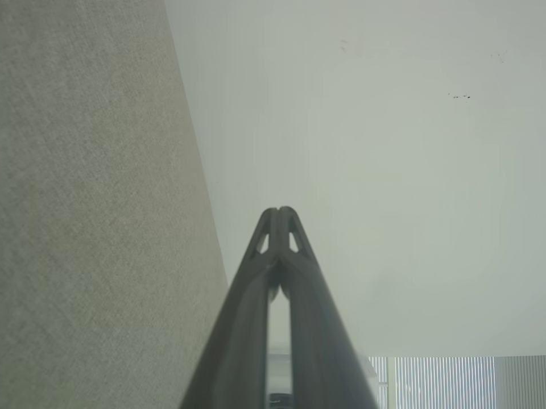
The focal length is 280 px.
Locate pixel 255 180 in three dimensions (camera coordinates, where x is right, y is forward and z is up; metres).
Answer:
(-0.044, 0.703, 0.060)

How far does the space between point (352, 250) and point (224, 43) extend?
575 millimetres

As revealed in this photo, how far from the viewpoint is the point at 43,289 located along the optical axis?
0.526 ft

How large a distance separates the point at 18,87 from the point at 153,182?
0.459 feet

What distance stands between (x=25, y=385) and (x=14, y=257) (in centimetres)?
7.1

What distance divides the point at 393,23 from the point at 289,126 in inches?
10.89

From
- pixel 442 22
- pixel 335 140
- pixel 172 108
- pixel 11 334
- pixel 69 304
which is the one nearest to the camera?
pixel 11 334

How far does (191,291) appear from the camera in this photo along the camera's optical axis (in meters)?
0.368

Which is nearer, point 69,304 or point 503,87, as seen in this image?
point 69,304

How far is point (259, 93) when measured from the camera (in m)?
0.570

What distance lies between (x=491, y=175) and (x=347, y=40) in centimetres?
48.3

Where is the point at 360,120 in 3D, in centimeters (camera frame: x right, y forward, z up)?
(19.2, 59.3, 18.6)

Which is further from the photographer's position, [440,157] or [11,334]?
[440,157]

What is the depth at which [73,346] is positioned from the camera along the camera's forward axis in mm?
182

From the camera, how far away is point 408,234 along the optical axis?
2.314 ft

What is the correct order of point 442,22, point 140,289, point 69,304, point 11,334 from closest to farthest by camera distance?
1. point 11,334
2. point 69,304
3. point 140,289
4. point 442,22

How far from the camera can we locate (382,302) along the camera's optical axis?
0.815 meters

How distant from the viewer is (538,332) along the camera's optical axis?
867 millimetres

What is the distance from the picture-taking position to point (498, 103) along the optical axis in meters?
0.545

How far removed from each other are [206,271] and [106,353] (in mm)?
212

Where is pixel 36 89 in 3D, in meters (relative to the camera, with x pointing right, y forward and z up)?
(-0.128, 0.151, 0.062)

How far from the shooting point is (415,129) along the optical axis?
0.595 metres

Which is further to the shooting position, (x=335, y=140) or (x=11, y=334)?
(x=335, y=140)
